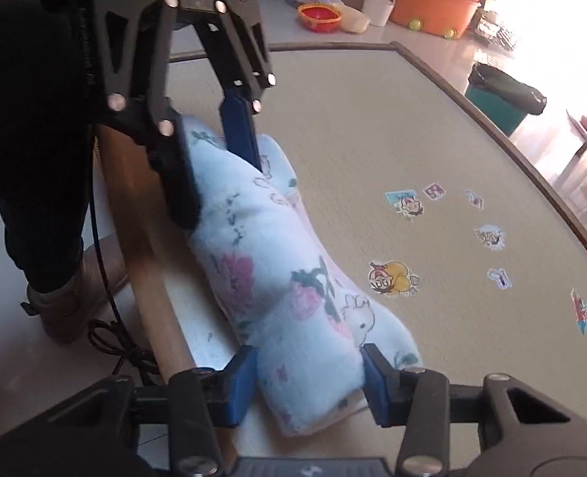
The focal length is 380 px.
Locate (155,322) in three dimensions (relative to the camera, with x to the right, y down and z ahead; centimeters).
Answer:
(-7.0, 4.1, 18.0)

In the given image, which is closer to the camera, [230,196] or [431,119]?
[230,196]

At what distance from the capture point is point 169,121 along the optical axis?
0.158 meters

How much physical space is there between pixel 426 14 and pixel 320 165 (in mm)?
2136

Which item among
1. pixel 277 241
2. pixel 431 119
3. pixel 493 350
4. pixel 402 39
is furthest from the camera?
pixel 402 39

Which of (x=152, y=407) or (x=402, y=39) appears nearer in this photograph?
(x=152, y=407)

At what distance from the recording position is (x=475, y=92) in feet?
3.495

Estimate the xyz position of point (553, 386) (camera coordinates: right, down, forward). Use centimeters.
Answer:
(18.8, 10.4, 21.6)

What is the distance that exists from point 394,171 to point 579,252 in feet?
0.703

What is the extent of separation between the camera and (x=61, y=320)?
22.46 inches

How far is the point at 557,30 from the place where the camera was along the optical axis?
1932 millimetres

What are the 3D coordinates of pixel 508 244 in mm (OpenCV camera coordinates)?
(183, 3, 292)

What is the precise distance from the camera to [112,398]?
2.93 inches

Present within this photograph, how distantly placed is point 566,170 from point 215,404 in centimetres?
181.1

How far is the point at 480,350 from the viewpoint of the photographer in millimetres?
225

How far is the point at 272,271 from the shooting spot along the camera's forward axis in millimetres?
156

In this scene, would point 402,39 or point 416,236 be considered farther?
point 402,39

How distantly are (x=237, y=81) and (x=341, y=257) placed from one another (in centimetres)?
12.7

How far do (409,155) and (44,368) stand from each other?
683mm

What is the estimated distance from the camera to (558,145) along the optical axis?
4.946 ft

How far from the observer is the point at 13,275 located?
65.9cm

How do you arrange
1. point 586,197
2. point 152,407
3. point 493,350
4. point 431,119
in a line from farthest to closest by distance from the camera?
point 586,197, point 431,119, point 493,350, point 152,407

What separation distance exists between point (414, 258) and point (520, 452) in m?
0.217
